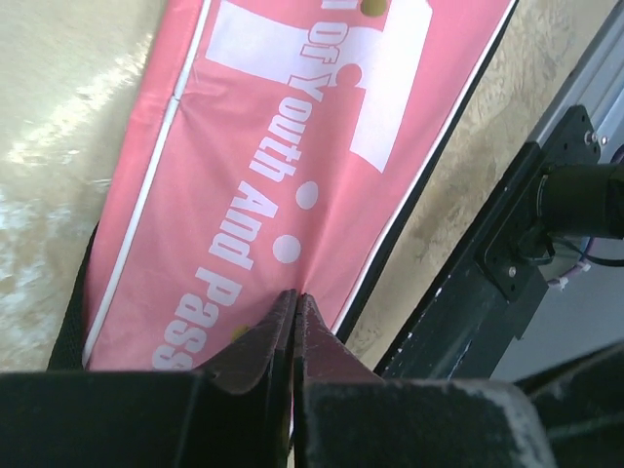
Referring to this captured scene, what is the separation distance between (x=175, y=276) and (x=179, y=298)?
0.39 inches

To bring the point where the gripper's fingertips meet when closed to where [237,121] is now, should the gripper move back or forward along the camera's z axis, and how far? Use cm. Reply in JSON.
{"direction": "forward", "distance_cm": 3.0}

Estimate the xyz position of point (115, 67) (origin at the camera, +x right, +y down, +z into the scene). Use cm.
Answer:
(-9.5, -7.9, 17.6)

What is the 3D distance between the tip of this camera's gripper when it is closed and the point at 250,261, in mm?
27

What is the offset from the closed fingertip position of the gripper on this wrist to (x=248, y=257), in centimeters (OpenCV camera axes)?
(-2.1, -1.6, 1.1)

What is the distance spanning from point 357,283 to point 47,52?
167 mm

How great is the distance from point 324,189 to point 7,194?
13.6cm

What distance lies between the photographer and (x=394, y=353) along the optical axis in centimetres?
28.7

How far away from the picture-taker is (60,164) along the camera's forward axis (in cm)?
16.9

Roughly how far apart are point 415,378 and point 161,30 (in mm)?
286

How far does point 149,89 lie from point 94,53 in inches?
1.11

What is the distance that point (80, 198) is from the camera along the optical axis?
17.5 cm

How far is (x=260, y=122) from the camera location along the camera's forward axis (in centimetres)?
17.7

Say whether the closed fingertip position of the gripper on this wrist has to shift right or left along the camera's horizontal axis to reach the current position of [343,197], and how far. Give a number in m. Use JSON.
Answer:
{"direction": "right", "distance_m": 0.019}

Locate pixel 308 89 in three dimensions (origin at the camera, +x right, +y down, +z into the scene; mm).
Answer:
(-4, -68, 175)

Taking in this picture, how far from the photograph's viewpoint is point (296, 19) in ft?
0.61

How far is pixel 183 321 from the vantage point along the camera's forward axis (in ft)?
0.52

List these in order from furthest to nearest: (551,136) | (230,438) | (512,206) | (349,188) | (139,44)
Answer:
(551,136) > (512,206) > (139,44) > (349,188) > (230,438)

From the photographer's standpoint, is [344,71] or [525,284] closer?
[344,71]

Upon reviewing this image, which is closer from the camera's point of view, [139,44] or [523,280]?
[139,44]

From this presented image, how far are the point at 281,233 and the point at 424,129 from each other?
0.08m

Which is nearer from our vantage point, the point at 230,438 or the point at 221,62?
the point at 230,438

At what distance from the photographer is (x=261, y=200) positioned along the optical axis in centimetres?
16.5

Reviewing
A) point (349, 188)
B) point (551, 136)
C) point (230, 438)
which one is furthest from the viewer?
point (551, 136)

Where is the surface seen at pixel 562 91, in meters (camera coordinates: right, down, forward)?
(0.237, -0.142, 0.365)

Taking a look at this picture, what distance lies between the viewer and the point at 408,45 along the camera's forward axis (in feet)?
0.55

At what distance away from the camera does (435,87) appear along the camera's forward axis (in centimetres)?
17.6
